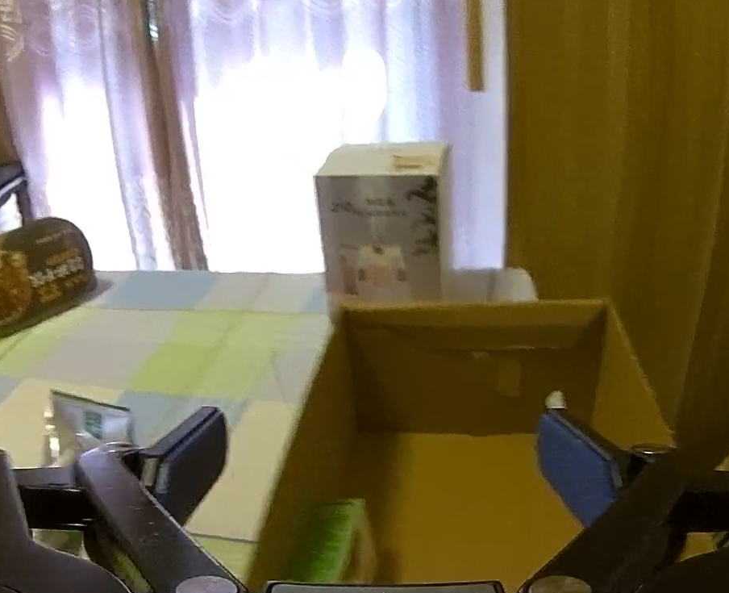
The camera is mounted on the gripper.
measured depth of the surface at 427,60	1420 mm
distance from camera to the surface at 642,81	651 mm
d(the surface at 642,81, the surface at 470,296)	343 mm
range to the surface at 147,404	579 mm
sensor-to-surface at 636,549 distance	65 mm
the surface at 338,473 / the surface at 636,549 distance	395 mm
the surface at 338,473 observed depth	443 mm
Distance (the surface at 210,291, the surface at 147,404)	241 mm
